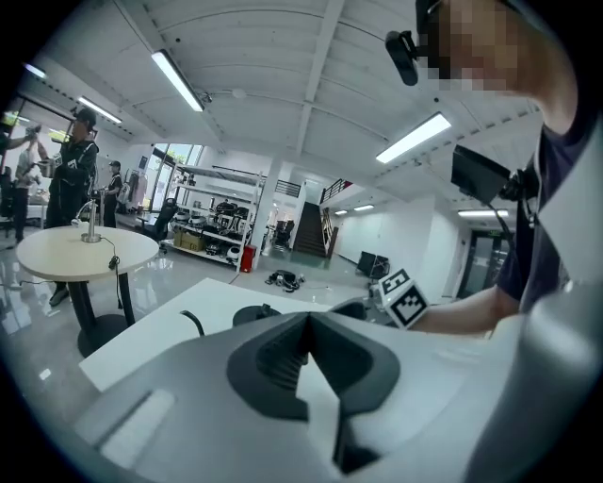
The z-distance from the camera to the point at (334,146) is 2.48 metres.
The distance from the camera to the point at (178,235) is 2.30 metres.
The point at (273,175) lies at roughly 2.93 metres from the camera.
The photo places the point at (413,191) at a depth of 3.04 metres.
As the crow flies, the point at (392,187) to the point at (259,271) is 3.85 metres.
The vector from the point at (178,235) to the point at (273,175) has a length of 2.35 metres.
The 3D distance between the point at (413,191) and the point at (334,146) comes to 2.36 metres.
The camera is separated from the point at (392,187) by 3.24 metres.
